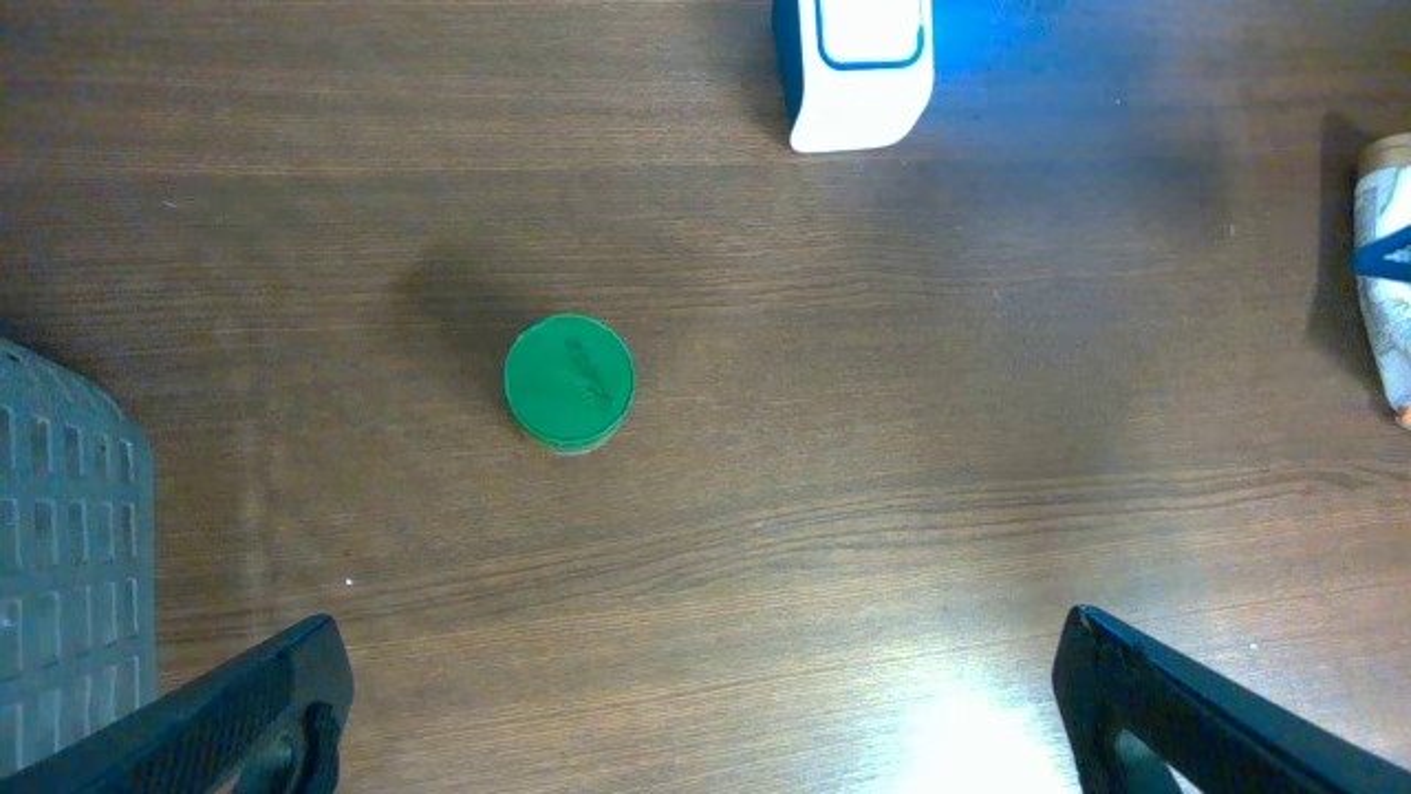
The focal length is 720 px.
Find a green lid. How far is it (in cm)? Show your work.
Location: (569, 373)
Edges: (569, 316), (569, 451)
Apparent span = 451 - 316 = 135 px
Physical span ≈ 6.8 cm
Depth = focal length × physical span / apparent span = 720 × 6.8 / 135 = 36.3 cm
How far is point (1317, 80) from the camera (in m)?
0.617
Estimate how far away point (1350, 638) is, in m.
0.533
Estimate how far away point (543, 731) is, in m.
0.410
